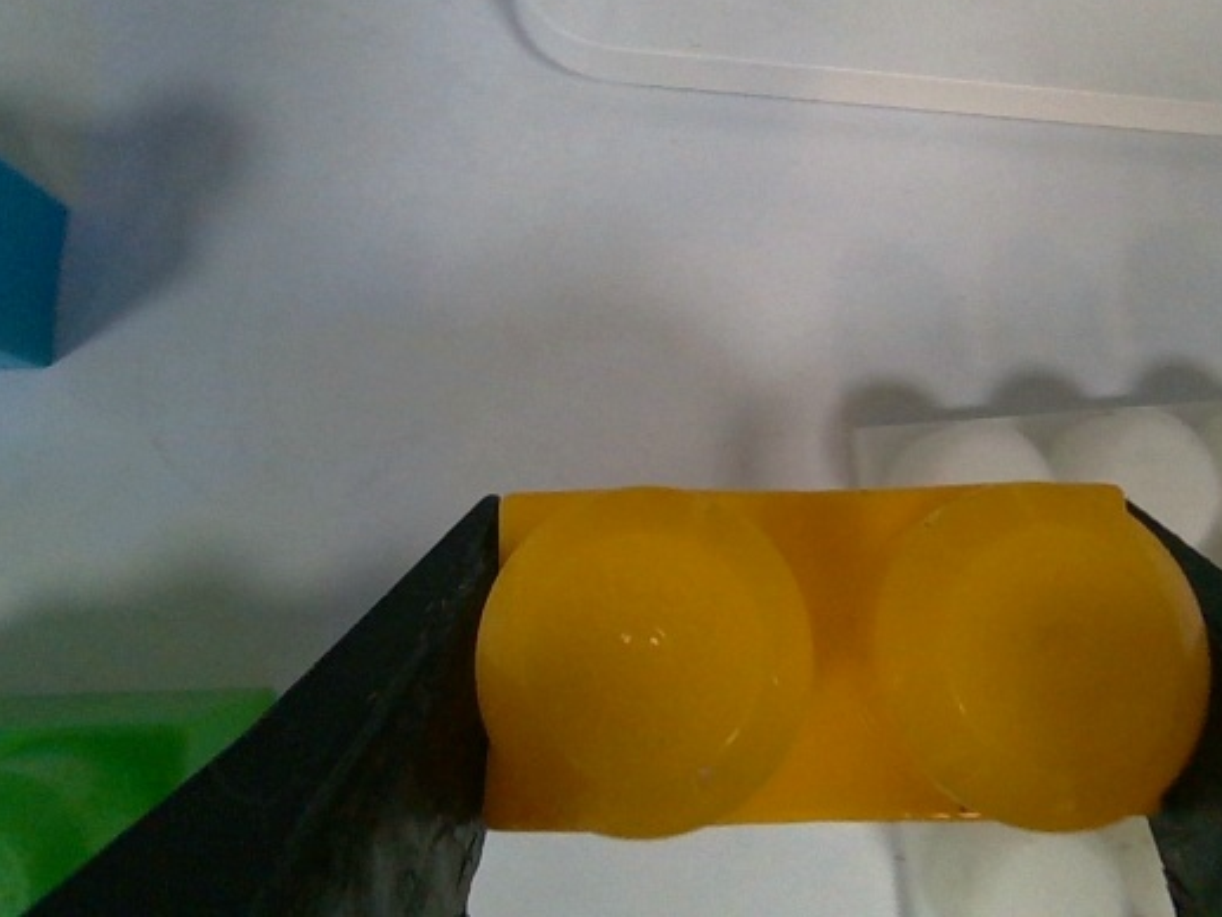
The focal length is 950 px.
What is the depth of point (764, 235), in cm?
19.6
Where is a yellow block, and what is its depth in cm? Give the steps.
Position in the image: (698, 658)
Endpoints: (478, 664), (1206, 655)
Size in pixels = sqrt((1206 - 478)**2 + (664 - 655)**2) = 728 px
True size ~ 5.8 cm
Distance = focal length * true size / size in pixels = 950 * 5.8 / 728 = 7.6 cm
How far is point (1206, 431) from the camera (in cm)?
18.6
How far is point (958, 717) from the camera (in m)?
0.074
